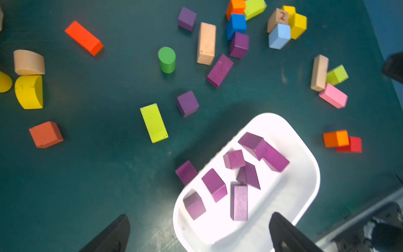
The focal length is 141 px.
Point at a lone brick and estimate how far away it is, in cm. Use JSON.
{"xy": [186, 172], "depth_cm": 23.6}
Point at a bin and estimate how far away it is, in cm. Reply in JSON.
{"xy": [283, 196], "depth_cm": 27.4}
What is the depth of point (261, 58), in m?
0.316
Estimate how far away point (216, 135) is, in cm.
28.1
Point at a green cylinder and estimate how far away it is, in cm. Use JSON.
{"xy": [166, 60], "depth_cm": 24.3}
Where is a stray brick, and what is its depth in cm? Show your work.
Pixel: (219, 71)
Edge pixels: (211, 84), (228, 58)
Span in the image = √((228 - 211)² + (84 - 58)²) = 31 px
Real span ≈ 6.1 cm
Depth = focal length × real span / span in the image = 141 × 6.1 / 31 = 27.7 cm
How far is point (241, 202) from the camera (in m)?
0.261
